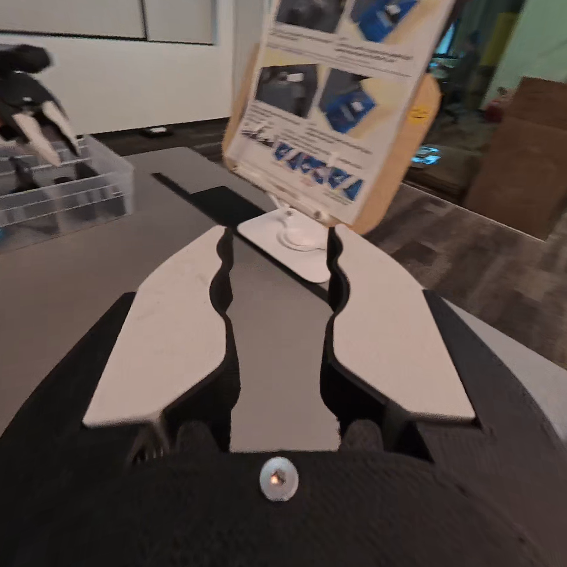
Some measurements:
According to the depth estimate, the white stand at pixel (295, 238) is 25.8 inches from the camera.
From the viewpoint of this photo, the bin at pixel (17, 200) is 19.1 inches away.
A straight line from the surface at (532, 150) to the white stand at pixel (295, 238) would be 92.1 inches long.
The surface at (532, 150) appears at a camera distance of 83.4 inches.
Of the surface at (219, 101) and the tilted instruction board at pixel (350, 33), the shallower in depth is the tilted instruction board at pixel (350, 33).
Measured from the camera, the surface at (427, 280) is 72.1 inches away.
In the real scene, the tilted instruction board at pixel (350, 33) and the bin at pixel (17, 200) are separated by 21.2 inches, point to point.
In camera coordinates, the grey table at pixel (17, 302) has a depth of 18.3 inches.
